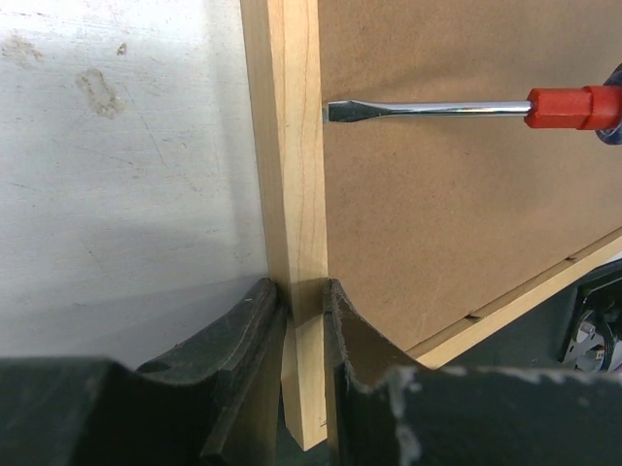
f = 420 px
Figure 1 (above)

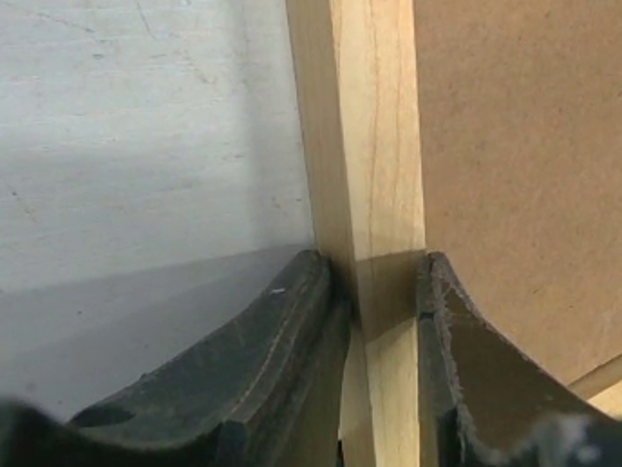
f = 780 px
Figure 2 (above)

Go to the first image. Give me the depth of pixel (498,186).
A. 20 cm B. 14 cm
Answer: A.
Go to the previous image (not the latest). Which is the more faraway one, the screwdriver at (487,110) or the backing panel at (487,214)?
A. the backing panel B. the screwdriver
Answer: A.
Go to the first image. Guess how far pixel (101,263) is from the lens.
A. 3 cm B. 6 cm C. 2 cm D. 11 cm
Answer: D.
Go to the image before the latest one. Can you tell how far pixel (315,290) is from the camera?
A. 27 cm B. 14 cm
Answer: B.
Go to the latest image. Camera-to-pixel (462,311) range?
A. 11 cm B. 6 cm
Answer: A.
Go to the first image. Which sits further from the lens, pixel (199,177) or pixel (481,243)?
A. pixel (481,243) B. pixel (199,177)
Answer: A.
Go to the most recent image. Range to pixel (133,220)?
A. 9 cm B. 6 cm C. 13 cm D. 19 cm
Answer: C.
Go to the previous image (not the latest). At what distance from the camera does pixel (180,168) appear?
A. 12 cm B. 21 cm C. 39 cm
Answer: A.
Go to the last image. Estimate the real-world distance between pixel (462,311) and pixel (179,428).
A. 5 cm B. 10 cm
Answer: A.
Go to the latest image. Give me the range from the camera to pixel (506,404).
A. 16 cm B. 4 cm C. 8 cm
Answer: C.
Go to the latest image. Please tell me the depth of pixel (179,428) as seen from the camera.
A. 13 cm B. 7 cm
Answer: B.
